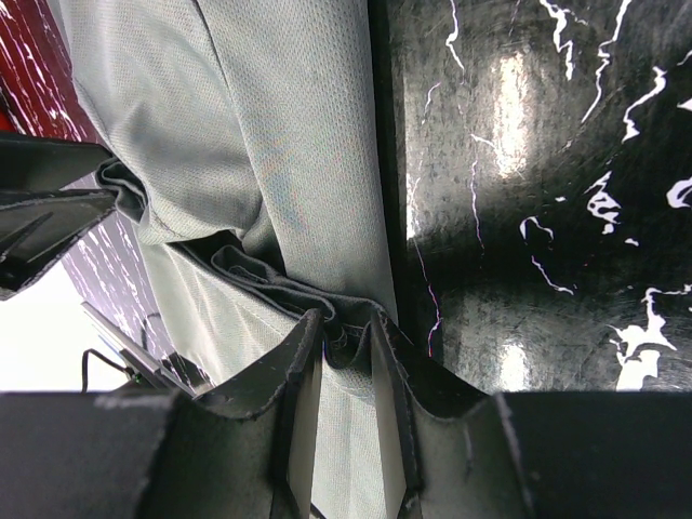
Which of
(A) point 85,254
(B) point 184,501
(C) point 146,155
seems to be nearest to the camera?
(B) point 184,501

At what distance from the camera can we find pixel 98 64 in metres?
0.193

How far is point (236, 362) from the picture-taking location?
0.852 feet

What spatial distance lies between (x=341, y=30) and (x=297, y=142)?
0.120 feet

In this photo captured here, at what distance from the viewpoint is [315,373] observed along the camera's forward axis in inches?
4.92

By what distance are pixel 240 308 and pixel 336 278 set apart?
0.248ft

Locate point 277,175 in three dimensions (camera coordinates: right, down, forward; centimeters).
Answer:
(-2.5, -3.0, 14.5)

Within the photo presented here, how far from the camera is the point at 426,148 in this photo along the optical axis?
0.390 feet

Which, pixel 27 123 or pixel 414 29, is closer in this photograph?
pixel 414 29

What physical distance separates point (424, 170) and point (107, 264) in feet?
1.509

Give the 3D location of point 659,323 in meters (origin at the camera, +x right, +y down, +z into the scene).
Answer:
(0.072, 0.014, 0.097)

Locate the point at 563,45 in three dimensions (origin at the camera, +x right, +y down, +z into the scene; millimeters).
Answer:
(43, -44, 85)

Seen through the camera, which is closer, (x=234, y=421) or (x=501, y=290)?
(x=234, y=421)

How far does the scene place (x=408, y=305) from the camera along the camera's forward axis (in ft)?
0.508

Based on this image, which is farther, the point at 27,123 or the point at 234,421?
the point at 27,123

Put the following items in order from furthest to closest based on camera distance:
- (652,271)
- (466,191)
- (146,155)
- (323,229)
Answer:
(146,155) → (323,229) → (466,191) → (652,271)

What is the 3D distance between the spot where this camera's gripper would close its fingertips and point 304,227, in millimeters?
35

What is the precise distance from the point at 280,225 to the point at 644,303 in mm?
113

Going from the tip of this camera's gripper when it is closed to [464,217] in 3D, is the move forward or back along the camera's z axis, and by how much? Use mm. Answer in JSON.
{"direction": "back", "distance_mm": 28}

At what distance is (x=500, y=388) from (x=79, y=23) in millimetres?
232

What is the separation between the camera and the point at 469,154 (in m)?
0.111

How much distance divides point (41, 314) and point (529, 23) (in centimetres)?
92.2

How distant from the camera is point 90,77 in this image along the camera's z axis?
20.1 centimetres

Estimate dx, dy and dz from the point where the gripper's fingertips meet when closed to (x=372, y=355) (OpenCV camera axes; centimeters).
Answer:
(0.9, 1.1, -0.8)

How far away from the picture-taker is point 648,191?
8.7 centimetres

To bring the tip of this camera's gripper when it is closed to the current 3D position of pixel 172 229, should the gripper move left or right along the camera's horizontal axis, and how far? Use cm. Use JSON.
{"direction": "left", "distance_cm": 7.4}

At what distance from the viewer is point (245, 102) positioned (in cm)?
13.8
